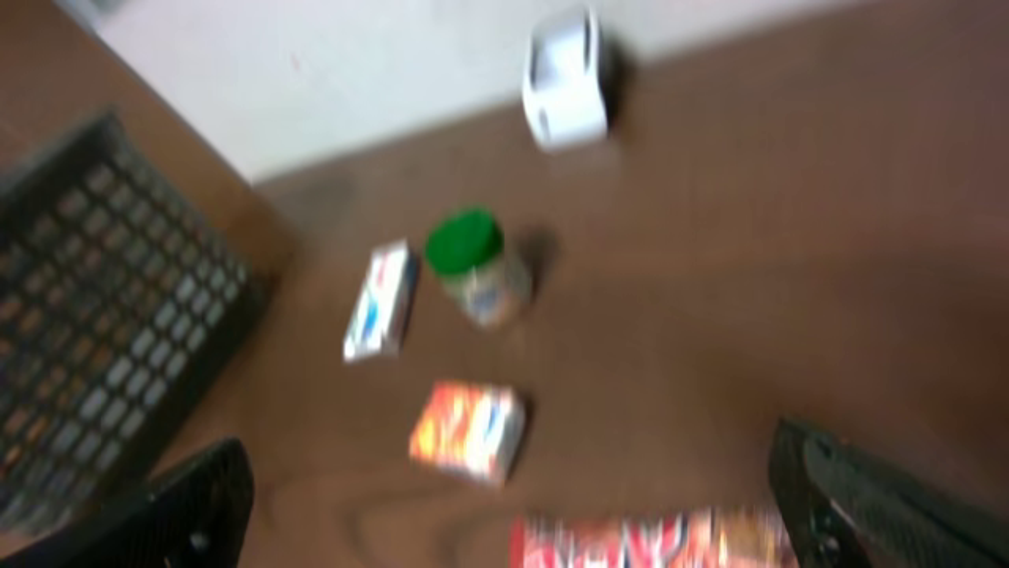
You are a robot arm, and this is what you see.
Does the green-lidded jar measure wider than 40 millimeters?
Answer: yes
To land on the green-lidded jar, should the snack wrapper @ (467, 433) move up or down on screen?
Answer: up
